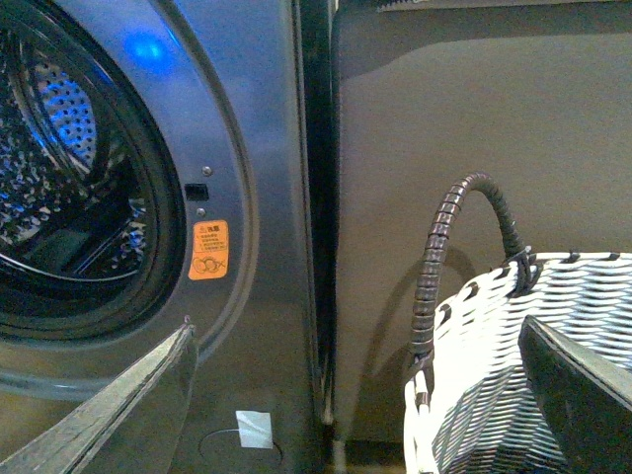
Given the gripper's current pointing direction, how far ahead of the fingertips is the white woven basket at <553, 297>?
18.3 centimeters

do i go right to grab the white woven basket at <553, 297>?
Yep

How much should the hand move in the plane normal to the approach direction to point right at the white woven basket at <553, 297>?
Right: 18.9 centimeters / down: 13.4 centimeters

